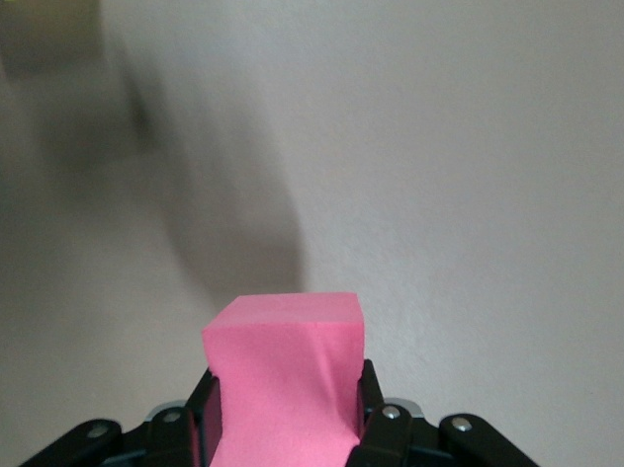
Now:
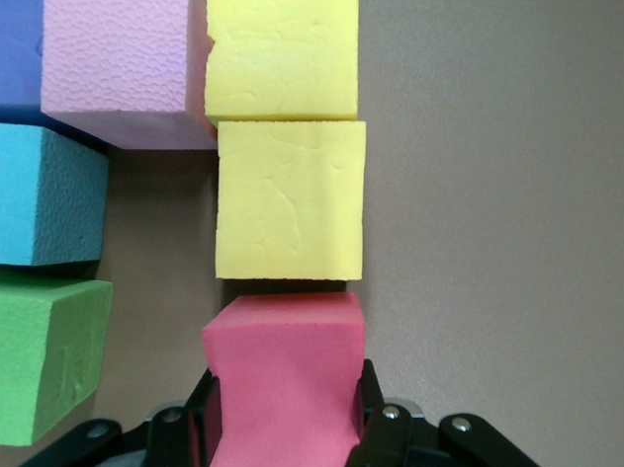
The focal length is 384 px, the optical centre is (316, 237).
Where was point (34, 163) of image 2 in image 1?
out of view
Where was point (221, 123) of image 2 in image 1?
out of view
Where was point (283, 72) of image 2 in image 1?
out of view
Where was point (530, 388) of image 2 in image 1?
[278, 48]
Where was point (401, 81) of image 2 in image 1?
out of view
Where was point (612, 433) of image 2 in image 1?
[350, 70]
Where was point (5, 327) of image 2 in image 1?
out of view
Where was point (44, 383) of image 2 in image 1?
out of view
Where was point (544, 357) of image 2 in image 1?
[283, 20]
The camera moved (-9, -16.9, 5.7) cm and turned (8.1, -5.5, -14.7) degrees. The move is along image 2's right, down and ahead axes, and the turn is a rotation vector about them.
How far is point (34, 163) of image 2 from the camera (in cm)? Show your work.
In image 1: out of view, so can't triangulate
Estimated depth ~ 15.6 cm
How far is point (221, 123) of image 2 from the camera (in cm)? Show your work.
In image 1: out of view, so can't triangulate
Estimated depth ~ 15.5 cm
